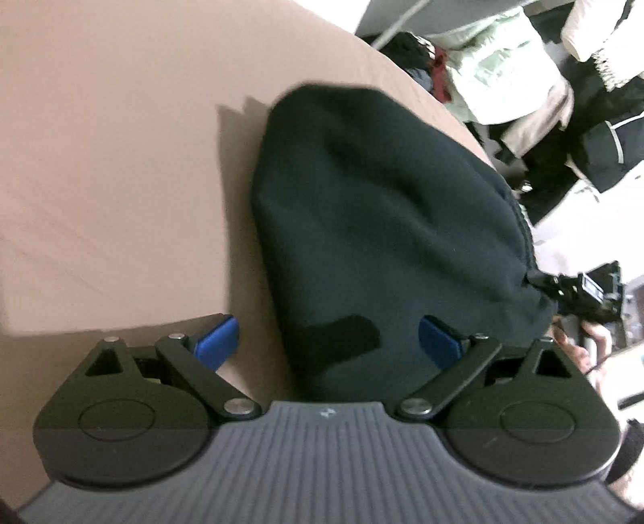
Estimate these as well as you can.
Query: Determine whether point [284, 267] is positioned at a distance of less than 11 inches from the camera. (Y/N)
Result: Y
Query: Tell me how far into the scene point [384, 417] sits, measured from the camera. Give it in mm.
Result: roughly 62 millimetres
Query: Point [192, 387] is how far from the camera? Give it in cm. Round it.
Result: roughly 7 centimetres
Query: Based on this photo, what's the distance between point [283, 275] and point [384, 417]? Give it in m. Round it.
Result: roughly 0.09 metres
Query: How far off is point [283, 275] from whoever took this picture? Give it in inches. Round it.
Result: roughly 6 inches
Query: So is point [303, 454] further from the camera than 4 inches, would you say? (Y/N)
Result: N
